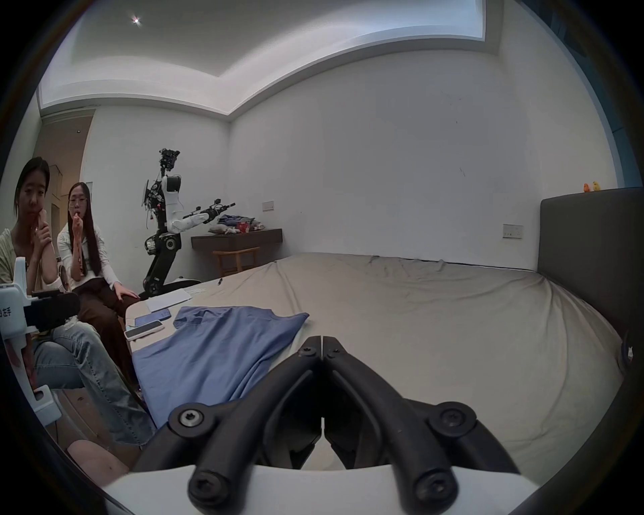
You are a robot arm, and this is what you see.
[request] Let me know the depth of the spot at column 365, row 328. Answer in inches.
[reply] 20 inches, roughly.
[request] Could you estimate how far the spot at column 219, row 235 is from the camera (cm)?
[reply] Maybe 155 centimeters.
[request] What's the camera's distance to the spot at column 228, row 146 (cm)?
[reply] That's 214 centimeters.
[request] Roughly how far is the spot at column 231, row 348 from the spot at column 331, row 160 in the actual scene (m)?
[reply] It comes to 1.53 meters.
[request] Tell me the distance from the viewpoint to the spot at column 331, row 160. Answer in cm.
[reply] 148 centimeters.
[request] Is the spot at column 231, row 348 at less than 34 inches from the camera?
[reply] Yes
